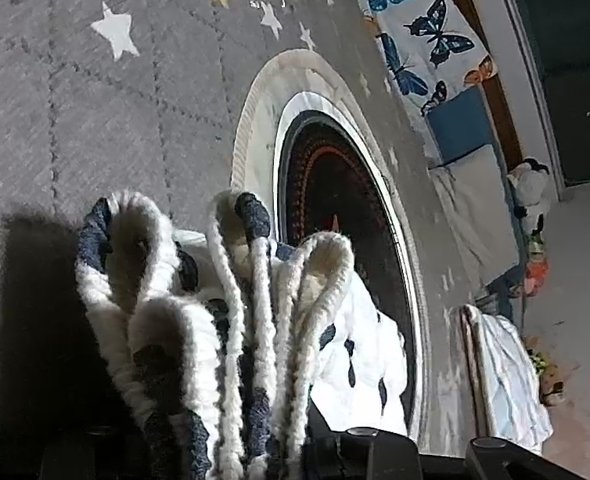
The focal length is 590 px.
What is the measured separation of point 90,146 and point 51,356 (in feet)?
0.22

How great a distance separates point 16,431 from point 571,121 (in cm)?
330.6

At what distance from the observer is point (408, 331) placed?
0.46 meters

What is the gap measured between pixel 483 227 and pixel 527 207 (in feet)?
0.96

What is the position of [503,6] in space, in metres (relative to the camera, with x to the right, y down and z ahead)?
(0.993, -1.085, 2.458)

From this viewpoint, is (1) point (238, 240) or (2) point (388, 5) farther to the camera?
(2) point (388, 5)

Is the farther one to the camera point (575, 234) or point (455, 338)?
point (575, 234)

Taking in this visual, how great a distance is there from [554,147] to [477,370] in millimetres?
2701

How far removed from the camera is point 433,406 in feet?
1.60

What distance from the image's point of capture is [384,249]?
446mm

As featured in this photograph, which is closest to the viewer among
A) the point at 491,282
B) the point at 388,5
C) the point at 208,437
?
the point at 208,437

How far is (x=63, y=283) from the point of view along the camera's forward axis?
0.15 meters

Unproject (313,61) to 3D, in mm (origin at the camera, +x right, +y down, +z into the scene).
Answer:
(14, -124, 393)

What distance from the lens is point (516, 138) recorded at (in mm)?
2561

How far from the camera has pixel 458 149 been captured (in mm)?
2221

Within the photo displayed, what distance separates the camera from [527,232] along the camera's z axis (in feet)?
8.13

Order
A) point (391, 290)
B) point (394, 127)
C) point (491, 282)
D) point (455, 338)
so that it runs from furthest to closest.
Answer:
point (491, 282) > point (455, 338) > point (394, 127) > point (391, 290)

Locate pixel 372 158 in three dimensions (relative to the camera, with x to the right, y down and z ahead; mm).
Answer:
(65, -67, 477)

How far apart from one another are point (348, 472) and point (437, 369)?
1.472 feet

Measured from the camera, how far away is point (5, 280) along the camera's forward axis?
13.0cm

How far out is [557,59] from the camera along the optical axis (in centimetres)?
273.7

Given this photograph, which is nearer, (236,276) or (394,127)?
(236,276)

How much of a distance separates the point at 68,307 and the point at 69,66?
0.251 feet
